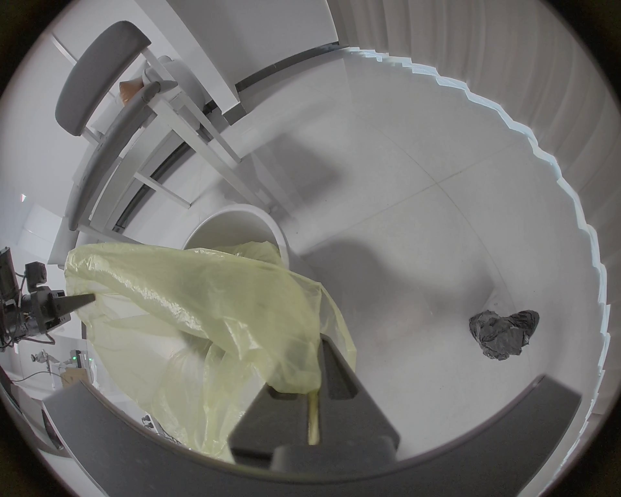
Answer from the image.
**Question:** The point at (238,225) vs the point at (277,200), which is nearer the lens?
**Answer:** point at (238,225)

**Question:** Give the depth of the point at (375,158) relative to the camera. Give it in cm. No need to be exact. Leave out the unit.
**Answer:** 47

**Question:** In this picture, how far from the camera is the point at (398,122)? Give it in cm. No need to be exact. Leave out the unit.
**Answer:** 50

**Question:** Say the depth of the point at (395,225). Give it in cm. No need to be exact. Leave out the unit.
**Answer:** 39

**Question:** What is the true 3D distance from the point at (395,225) to the point at (383,286)? Give it in cm. No need to be exact. Leave out the unit.
**Answer:** 16

